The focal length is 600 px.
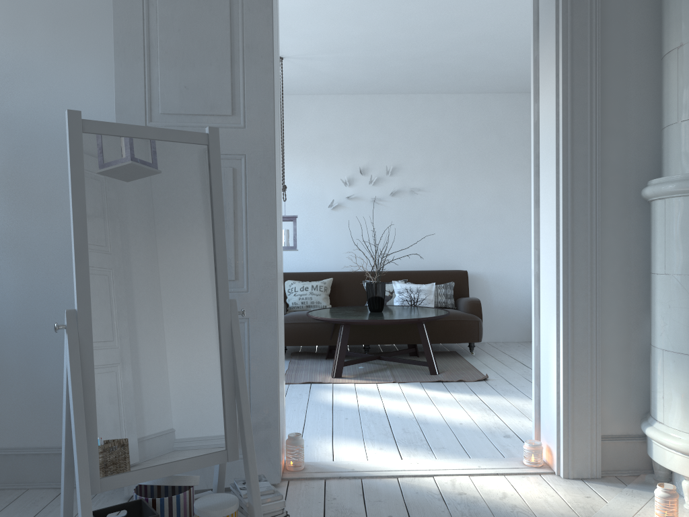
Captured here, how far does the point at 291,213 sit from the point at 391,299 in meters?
1.51

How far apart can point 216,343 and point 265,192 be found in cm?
86

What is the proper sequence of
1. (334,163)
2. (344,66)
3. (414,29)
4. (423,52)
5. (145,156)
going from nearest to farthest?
(145,156) → (414,29) → (423,52) → (344,66) → (334,163)

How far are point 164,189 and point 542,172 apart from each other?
6.04 feet

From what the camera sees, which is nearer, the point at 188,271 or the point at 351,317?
the point at 188,271

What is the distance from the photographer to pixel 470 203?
22.1ft

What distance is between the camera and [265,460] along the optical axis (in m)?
2.66

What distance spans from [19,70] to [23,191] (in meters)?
0.54

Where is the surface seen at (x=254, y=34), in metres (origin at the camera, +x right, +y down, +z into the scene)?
(-0.39, -1.02, 2.60)

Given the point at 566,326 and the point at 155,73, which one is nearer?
the point at 155,73

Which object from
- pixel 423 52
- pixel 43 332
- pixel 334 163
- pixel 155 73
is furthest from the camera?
pixel 334 163

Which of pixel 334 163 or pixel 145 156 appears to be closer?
pixel 145 156

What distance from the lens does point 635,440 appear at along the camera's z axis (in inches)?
109

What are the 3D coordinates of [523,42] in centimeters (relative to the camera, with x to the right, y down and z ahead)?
(153, -193, 508)

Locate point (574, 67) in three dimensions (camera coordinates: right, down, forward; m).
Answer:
(1.04, -0.91, 2.69)

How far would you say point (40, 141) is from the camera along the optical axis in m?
2.70

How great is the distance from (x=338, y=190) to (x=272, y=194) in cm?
411

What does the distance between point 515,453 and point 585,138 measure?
63.3 inches

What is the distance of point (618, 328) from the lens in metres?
2.78

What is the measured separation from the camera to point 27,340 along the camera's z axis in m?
2.73

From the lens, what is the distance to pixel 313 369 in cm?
530

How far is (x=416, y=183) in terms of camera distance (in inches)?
264

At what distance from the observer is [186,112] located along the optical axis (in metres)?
2.56
